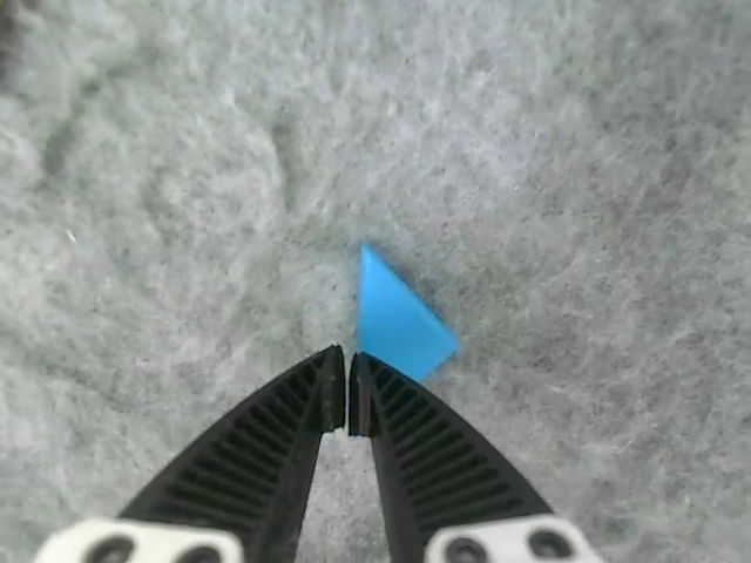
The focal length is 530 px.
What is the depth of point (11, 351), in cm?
12.6
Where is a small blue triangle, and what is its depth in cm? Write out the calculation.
Location: (400, 331)
Edge pixels: (359, 345), (413, 294)
Size in the image = √((413 − 359)² + (345 − 294)²) = 74 px
Real size ≈ 1.8 cm
Depth = focal length × real size / size in the image = 530 × 1.8 / 74 = 12.9 cm
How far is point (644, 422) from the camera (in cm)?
14.9
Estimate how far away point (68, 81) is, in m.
0.111
